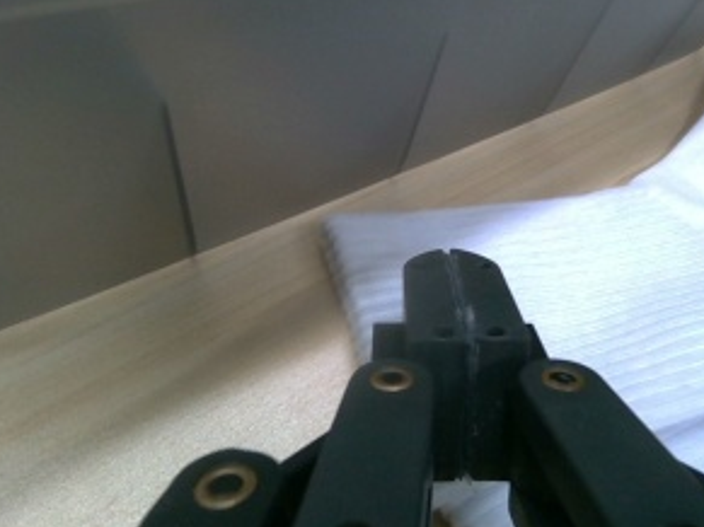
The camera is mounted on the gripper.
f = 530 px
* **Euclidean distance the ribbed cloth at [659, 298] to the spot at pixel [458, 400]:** 0.077 metres
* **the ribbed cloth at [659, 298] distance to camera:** 0.122 metres
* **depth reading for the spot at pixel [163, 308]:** 0.120 metres
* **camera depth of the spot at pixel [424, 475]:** 0.054 metres
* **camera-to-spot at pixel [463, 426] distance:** 0.076 metres
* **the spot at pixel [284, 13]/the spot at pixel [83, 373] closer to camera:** the spot at pixel [284, 13]
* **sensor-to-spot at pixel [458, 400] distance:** 0.075 metres
